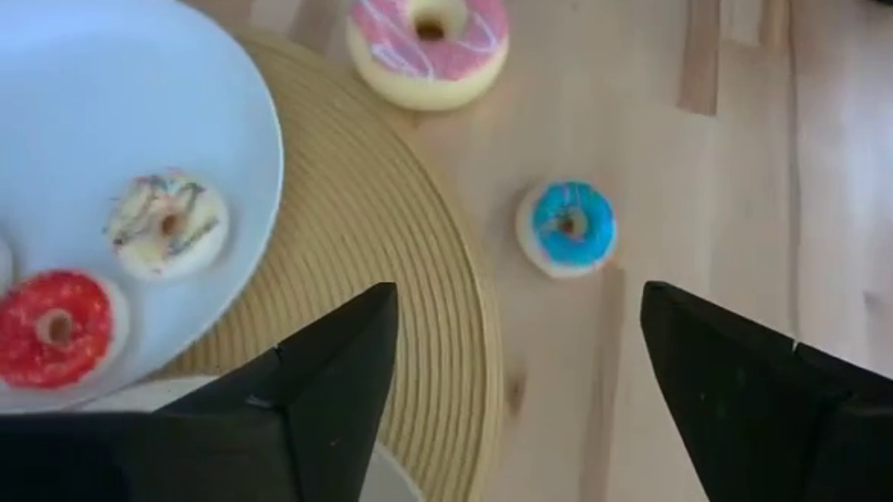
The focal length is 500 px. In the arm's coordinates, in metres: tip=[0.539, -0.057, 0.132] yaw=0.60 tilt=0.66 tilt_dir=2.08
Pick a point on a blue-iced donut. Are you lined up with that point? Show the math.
Blue-iced donut: pixel (567, 220)
Going straight down, the gripper lands at: (488, 348)
Error right in the image ≈ 0.038 m
Error up in the image ≈ 0.060 m
Image right, in the arm's axes = (cos(yaw), sin(yaw)) = (cos(0.60), sin(0.60)) = (0.825, 0.565)
Image up, in the arm's axes = (-sin(yaw), cos(yaw)) = (-0.565, 0.825)
Move = error right × image right + error up × image up = 0.038 × (0.825, 0.565) + 0.060 × (-0.565, 0.825) = (-0.003, 0.071) m
Goal = tip + move = (0.539, -0.057) + (-0.003, 0.071) = (0.536, 0.014) m
Distance to move = √((-0.003)² + 0.071²) = 0.071 m
Lined up (within 0.02 m)? 0.071 ≥ 0.02, so no
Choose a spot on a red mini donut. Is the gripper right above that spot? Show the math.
Red mini donut: pixel (63, 310)
Going straight down, the gripper lands at: (488, 348)
Error right in the image ≈ -0.175 m
Error up in the image ≈ 0.011 m
Image right, in the arm's axes = (cos(yaw), sin(yaw)) = (cos(0.60), sin(0.60)) = (0.825, 0.565)
Image up, in the arm's axes = (-sin(yaw), cos(yaw)) = (-0.565, 0.825)
Move = error right × image right + error up × image up = -0.175 × (0.825, 0.565) + 0.011 × (-0.565, 0.825) = (-0.151, -0.090) m
Goal = tip + move = (0.539, -0.057) + (-0.151, -0.090) = (0.388, -0.147) m
Distance to move = √((-0.151)² + (-0.090)²) = 0.176 m
Lined up (within 0.02 m)? 0.176 ≥ 0.02, so no
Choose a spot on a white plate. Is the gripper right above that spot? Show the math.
White plate: pixel (137, 96)
Going straight down, the gripper lands at: (488, 348)
Error right in the image ≈ -0.169 m
Error up in the image ≈ 0.112 m
Image right, in the arm's axes = (cos(yaw), sin(yaw)) = (cos(0.60), sin(0.60)) = (0.825, 0.565)
Image up, in the arm's axes = (-sin(yaw), cos(yaw)) = (-0.565, 0.825)
Move = error right × image right + error up × image up = -0.169 × (0.825, 0.565) + 0.112 × (-0.565, 0.825) = (-0.203, -0.003) m
Goal = tip + move = (0.539, -0.057) + (-0.203, -0.003) = (0.336, -0.060) m
Distance to move = √((-0.203)² + (-0.003)²) = 0.203 m
Lined up (within 0.02 m)? 0.203 ≥ 0.02, so no
